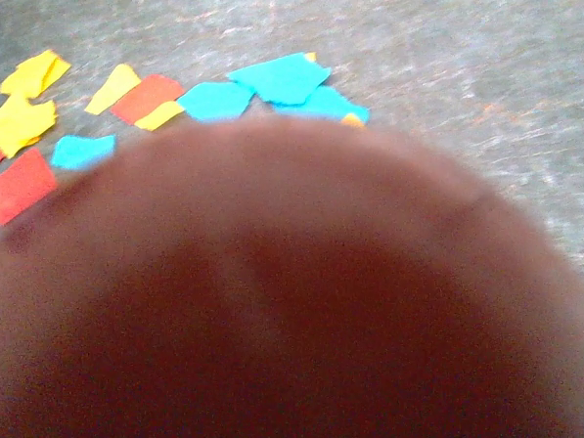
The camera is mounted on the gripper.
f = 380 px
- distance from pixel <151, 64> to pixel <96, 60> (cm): 7
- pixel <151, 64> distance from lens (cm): 41
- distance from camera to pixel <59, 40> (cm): 45
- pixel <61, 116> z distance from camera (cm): 40
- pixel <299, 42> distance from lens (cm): 40
